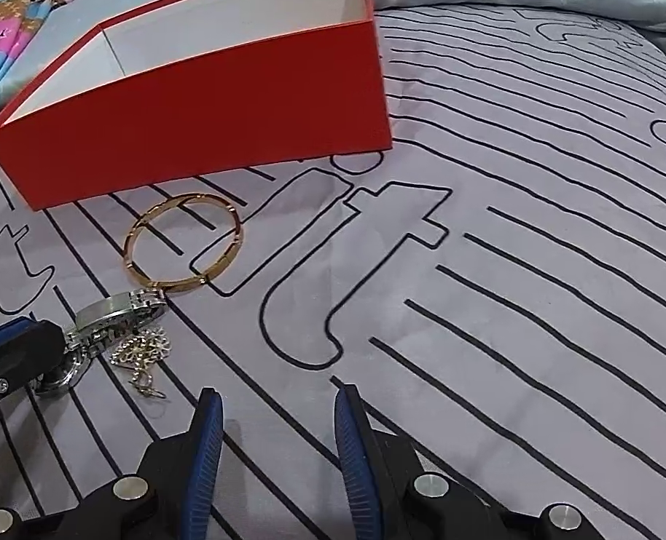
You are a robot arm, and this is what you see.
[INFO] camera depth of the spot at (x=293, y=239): 7 inches
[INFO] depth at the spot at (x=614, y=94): 8 inches
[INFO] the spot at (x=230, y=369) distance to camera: 6 inches
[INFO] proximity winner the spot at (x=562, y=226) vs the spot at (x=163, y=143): the spot at (x=562, y=226)
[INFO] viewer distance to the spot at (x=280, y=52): 7 inches
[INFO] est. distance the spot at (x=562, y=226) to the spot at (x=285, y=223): 5 inches
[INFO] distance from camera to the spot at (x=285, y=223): 8 inches
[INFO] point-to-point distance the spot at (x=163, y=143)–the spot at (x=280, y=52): 3 inches
